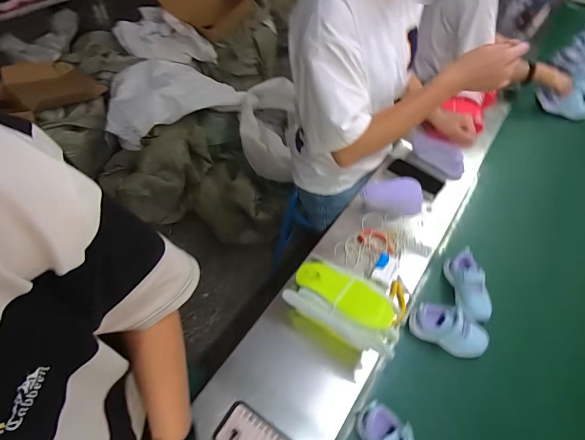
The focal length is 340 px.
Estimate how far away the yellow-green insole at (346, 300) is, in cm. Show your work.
Opposite edges: (303, 263), (393, 323)
Real size across the line of sight ≈ 19.1 cm
Apparent size = √((393 - 303)² + (323 - 263)²) = 108 px
Depth = focal length · real size / apparent size = 340 · 19.1 / 108 = 60.1 cm
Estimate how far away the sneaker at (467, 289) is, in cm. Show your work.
Opposite edges: (457, 254), (485, 322)
Real size across the line of sight ≈ 16.7 cm
Apparent size = √((485 - 457)² + (322 - 254)²) = 74 px
Depth = focal length · real size / apparent size = 340 · 16.7 / 74 = 76.7 cm
